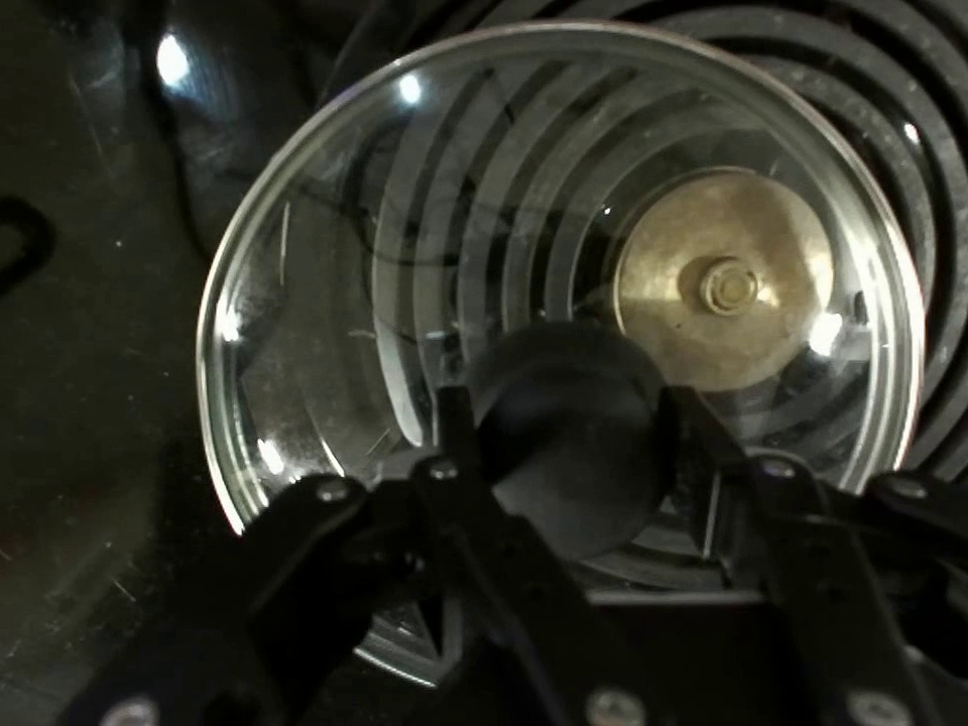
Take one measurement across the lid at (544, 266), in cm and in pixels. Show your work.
Physical size ≈ 18.8 cm
Edges: (208, 287), (903, 244)
Size in the image = sqrt((903 - 208)^2 + (287 - 244)^2) = 696 px
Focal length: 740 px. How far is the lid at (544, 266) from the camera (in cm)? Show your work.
Distance from the camera = focal length * physical size / size in the image = 740 * 18.8 / 696 = 20.0 cm
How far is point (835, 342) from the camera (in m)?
0.205
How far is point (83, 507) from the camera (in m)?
0.223
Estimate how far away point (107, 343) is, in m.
0.212
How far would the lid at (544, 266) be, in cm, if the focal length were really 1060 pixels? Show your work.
Distance from the camera = focal length * physical size / size in the image = 1060 * 18.8 / 696 = 28.6 cm
